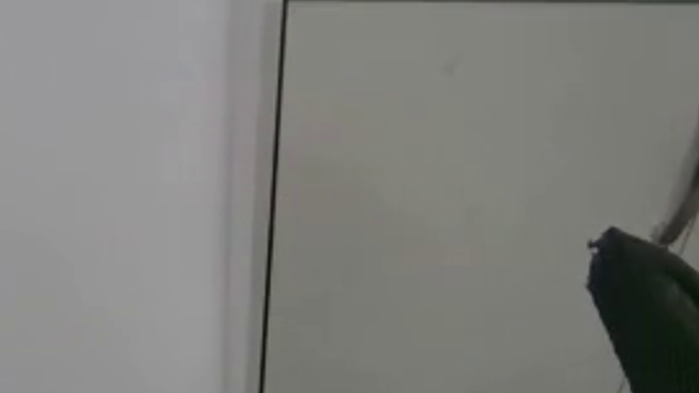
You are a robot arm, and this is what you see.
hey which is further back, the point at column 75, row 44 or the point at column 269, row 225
the point at column 75, row 44

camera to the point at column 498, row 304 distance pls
430 mm

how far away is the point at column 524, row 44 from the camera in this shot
356 mm

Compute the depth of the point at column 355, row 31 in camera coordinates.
337 mm

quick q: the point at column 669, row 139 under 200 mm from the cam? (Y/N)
N

